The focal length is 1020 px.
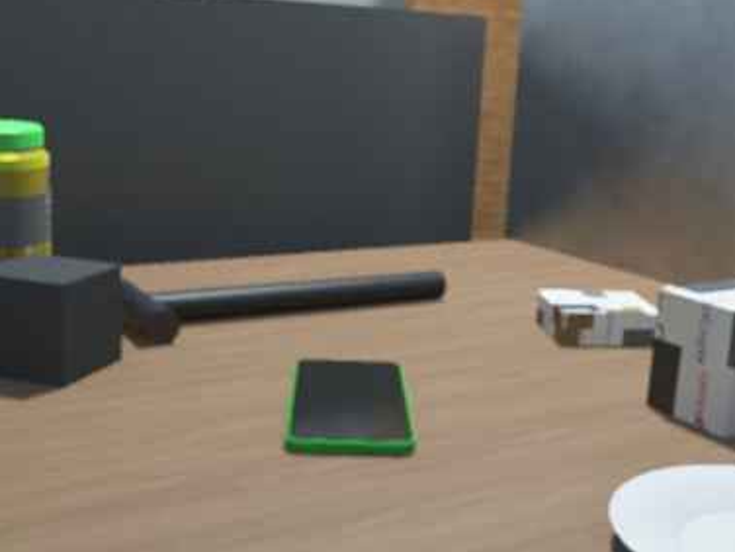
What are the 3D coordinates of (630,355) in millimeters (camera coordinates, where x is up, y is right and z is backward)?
(-61, 203, -780)

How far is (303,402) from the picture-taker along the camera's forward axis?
62.1cm

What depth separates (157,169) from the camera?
3.631 ft

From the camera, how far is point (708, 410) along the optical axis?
62.0 cm

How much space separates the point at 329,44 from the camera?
118.3 cm

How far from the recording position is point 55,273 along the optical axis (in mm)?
665

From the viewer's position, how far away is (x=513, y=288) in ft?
3.238

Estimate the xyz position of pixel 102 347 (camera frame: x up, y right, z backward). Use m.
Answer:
(-0.048, -0.175, -0.688)

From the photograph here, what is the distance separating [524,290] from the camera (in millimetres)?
981

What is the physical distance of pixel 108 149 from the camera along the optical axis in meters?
1.075

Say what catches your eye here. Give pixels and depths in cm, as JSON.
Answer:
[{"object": "hammer", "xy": [266, 300], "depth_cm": 83.4}]
